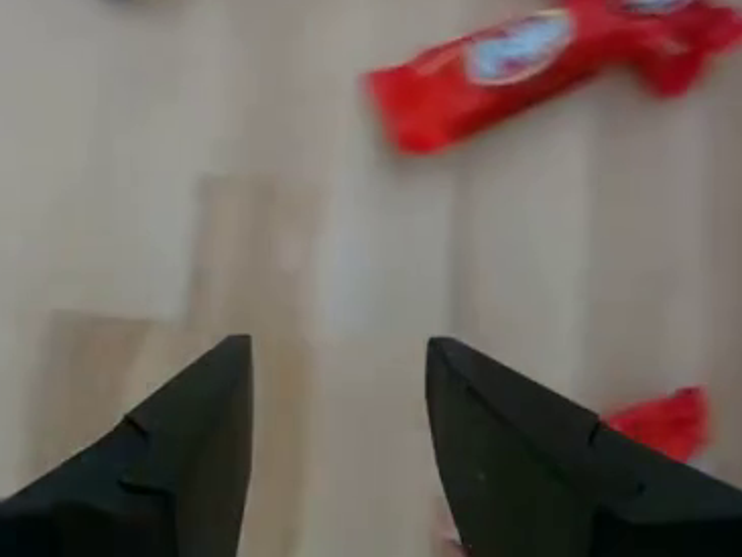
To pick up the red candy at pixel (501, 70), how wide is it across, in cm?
~2.7cm
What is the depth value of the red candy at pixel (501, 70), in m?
~0.206m
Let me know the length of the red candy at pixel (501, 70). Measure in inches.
~3.4in
